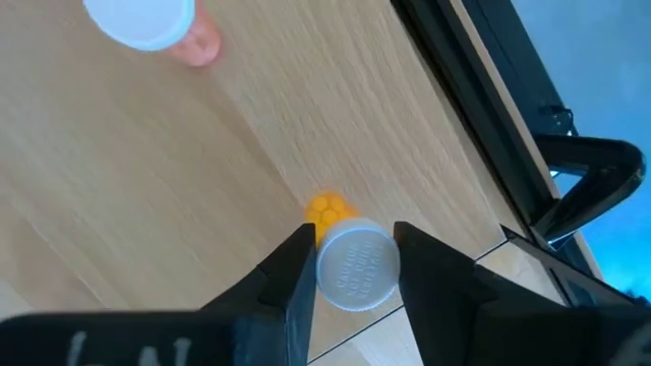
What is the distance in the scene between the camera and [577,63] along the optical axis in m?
0.893

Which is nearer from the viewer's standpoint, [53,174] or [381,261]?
[381,261]

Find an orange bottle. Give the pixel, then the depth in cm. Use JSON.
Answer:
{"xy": [346, 258], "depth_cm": 9.4}

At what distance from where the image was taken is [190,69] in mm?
146

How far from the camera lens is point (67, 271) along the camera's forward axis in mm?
201

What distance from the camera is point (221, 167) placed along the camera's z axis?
6.21 inches

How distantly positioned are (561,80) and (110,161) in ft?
3.611

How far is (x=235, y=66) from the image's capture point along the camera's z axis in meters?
0.148

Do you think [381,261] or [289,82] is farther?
[289,82]

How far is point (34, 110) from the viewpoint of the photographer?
143 millimetres

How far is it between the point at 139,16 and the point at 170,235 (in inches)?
4.28

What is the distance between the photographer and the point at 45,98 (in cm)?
14.2

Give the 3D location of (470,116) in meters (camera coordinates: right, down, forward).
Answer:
(0.087, -0.039, 0.194)

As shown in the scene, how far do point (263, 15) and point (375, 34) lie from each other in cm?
5.2

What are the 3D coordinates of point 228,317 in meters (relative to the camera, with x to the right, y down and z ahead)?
(-0.010, 0.014, 0.033)

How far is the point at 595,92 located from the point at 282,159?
1.117 m

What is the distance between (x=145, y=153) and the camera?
15.2cm

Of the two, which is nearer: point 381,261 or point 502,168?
point 381,261
